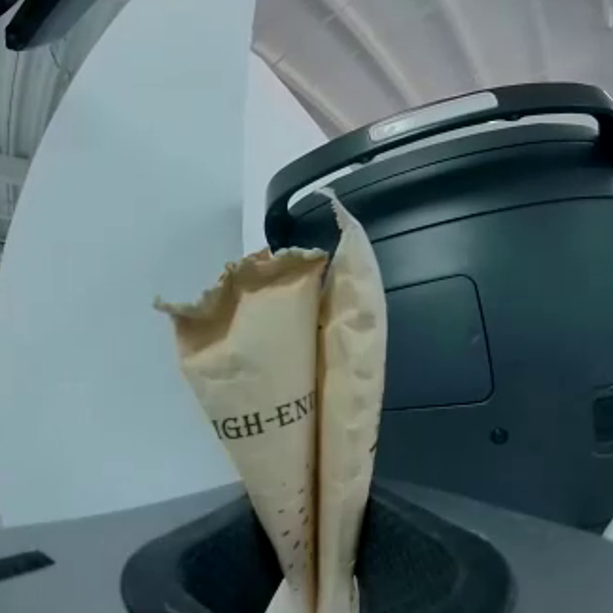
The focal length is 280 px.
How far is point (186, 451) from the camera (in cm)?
24.9
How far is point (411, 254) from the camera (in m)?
0.285
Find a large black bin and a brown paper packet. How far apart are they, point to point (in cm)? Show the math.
Large black bin: at (515, 237), depth: about 24.1 cm
Brown paper packet: at (350, 303), depth: about 7.3 cm
Offset in the image plane: about 20.6 cm
Depth offset = 24.1 - 7.3 = 16.8 cm
Total distance = sqrt(offset in the image plane^2 + depth offset^2) = sqrt(20.6^2 + 16.8^2) = 26.6 cm
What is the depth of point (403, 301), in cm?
28.3
